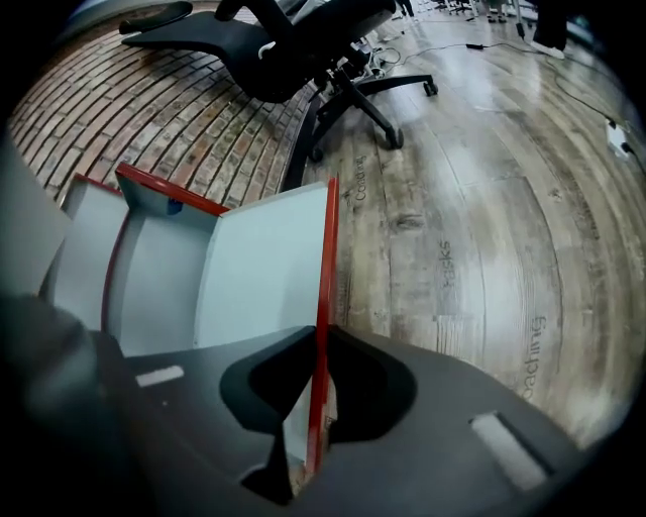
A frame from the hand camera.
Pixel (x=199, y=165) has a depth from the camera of 14.2 in.
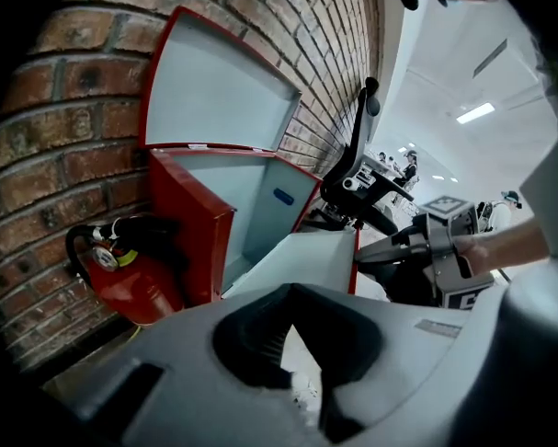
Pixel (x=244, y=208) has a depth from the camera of 18.5 in.
